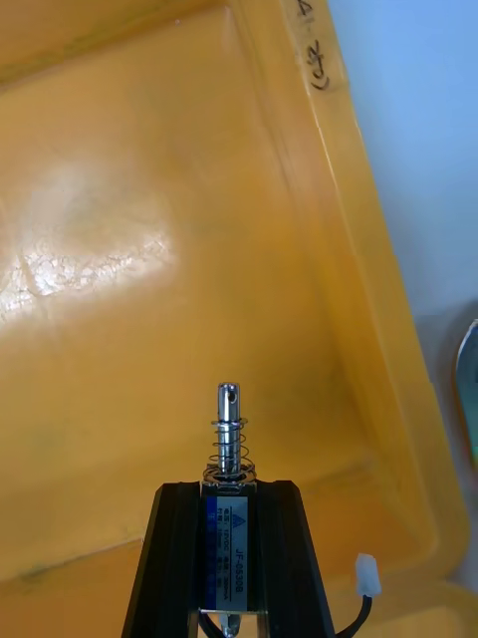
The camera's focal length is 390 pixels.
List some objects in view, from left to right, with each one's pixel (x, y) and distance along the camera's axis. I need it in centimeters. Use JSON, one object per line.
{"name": "yellow plastic tray", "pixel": [89, 596], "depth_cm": 21.8}
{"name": "yellow plastic tray", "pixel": [188, 201], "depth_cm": 21.2}

